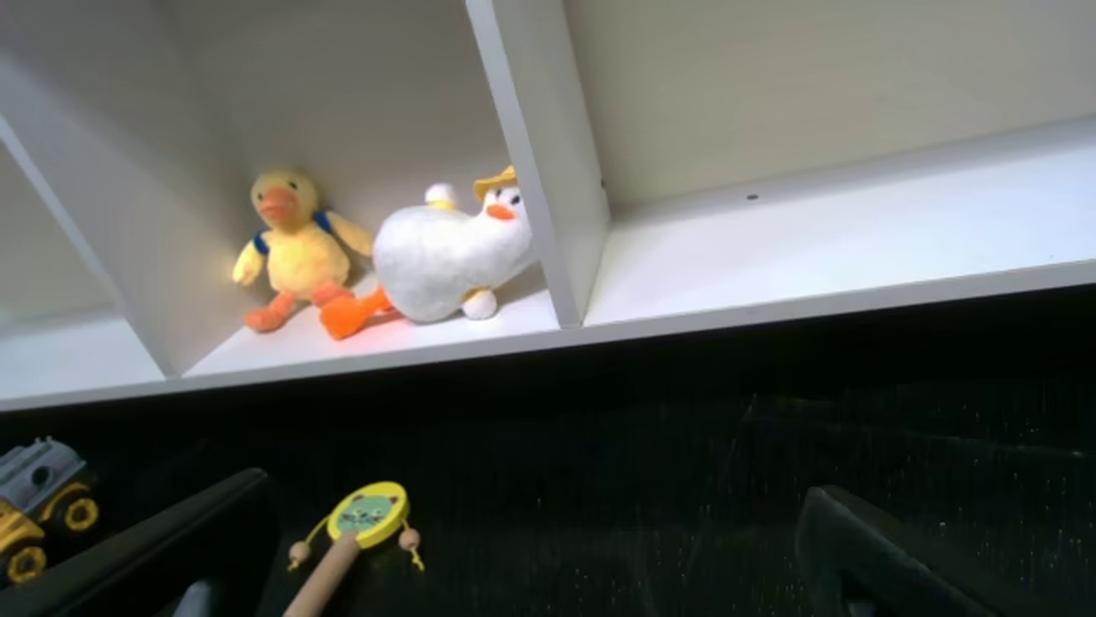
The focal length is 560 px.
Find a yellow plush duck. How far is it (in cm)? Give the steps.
Location: (310, 263)
Edge pixels: (248, 245), (348, 266)
Apparent span = √((348 - 248)² + (266 - 245)²) = 102 px
True span ≈ 7.2 cm
Distance = focal length × true span / apparent span = 560 × 7.2 / 102 = 39.5 cm
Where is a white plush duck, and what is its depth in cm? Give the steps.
Location: (451, 254)
Edge pixels: (409, 207), (437, 319)
Apparent span = √((437 - 409)² + (319 - 207)²) = 115 px
True span ≈ 6.6 cm
Distance = focal length × true span / apparent span = 560 × 6.6 / 115 = 32.1 cm
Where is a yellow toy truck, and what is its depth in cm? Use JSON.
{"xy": [47, 503], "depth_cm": 39.6}
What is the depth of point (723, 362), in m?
0.349
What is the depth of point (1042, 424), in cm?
25.3
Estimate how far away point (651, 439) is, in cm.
31.5
